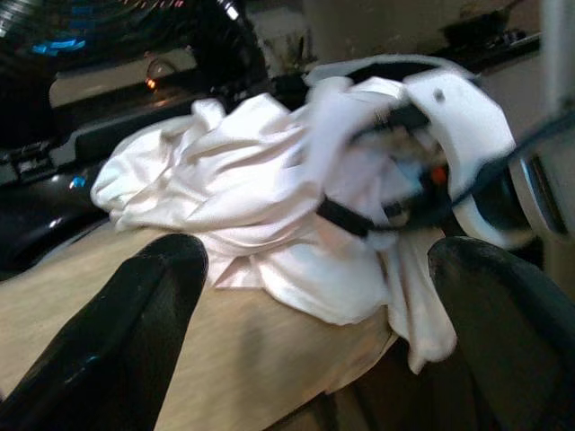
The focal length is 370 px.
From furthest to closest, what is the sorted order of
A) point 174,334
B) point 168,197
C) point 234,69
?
point 234,69
point 168,197
point 174,334

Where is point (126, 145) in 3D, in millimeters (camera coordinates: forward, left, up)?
(283, 129, 56)

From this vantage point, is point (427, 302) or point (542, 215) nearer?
point (542, 215)

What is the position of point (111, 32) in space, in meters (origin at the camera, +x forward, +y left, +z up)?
(0.525, 0.261, 0.267)

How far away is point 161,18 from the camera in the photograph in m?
0.546

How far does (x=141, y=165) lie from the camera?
274 mm

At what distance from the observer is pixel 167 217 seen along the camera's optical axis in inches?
9.44

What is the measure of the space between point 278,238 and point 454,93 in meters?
0.127

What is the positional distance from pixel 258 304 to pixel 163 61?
18.54 inches

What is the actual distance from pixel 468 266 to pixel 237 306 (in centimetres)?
19.6

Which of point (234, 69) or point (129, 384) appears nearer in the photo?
point (129, 384)

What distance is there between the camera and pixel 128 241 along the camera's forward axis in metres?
0.236

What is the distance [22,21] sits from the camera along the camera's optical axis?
481 mm

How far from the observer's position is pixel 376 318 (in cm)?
28.8

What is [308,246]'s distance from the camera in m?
0.237

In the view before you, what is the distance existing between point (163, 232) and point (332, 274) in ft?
0.380

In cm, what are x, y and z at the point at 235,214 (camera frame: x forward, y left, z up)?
(21.9, 3.3, 0.1)

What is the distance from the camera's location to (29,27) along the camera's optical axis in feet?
1.591

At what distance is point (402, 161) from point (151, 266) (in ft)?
0.573

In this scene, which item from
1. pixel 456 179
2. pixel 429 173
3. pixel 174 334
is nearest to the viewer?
pixel 174 334

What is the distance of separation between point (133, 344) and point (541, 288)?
2.91 inches

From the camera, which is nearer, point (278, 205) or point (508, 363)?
point (508, 363)

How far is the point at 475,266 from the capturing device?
0.266ft
